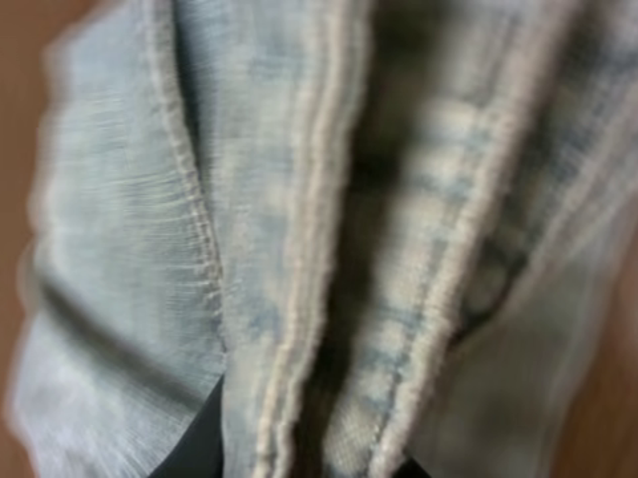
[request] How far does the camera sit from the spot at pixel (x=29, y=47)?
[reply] 289 millimeters
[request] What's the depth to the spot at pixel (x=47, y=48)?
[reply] 299 millimeters
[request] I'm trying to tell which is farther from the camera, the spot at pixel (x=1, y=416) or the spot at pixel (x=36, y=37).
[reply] The spot at pixel (x=1, y=416)
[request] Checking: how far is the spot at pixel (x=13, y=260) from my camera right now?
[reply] 322 millimeters
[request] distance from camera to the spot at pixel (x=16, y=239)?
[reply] 319 millimeters
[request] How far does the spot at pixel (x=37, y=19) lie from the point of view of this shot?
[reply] 287 millimeters
